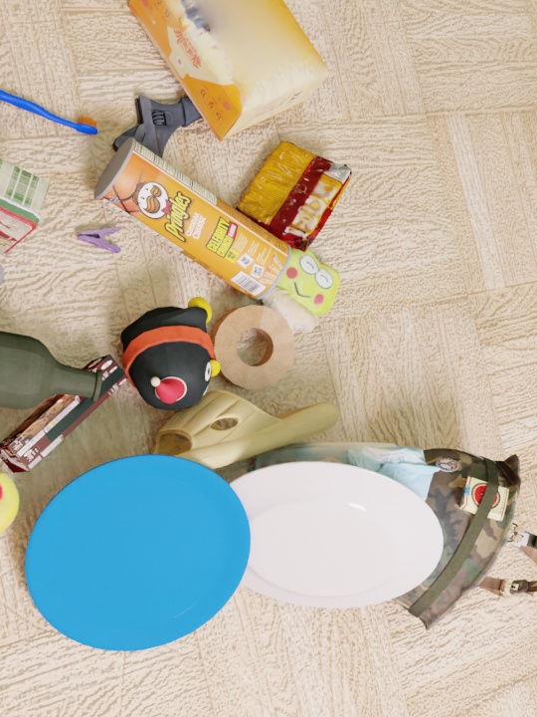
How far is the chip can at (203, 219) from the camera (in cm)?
99.9
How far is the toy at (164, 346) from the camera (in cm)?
94.2
